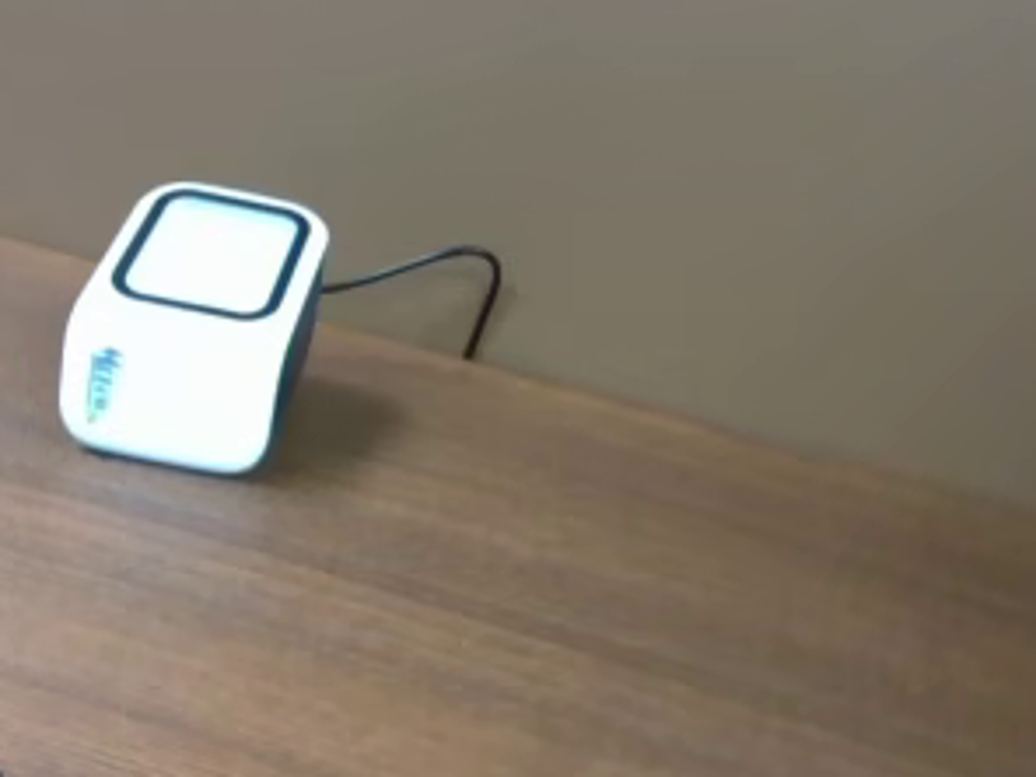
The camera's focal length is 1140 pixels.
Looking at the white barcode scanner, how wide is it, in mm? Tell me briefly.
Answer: My estimate is 92 millimetres.
